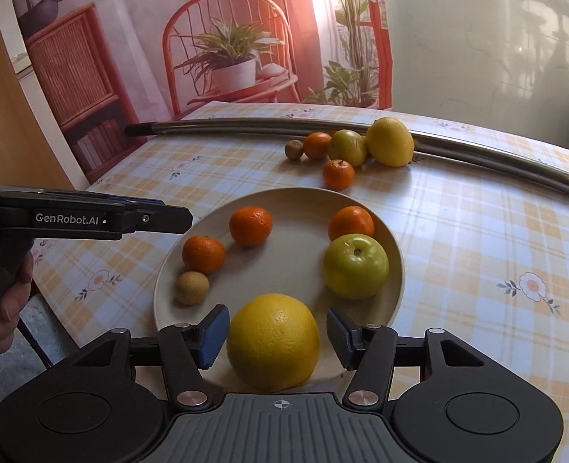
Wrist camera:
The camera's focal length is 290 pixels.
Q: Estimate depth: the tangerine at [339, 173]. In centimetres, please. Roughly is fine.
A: 30cm.
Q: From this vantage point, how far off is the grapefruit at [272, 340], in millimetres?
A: 116mm.
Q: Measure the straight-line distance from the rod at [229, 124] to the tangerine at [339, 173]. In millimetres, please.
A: 257mm.
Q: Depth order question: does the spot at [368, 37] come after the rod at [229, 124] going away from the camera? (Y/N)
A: Y.
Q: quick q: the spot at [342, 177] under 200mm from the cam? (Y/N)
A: N.
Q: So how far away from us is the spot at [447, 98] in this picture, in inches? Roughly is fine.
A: 44in.
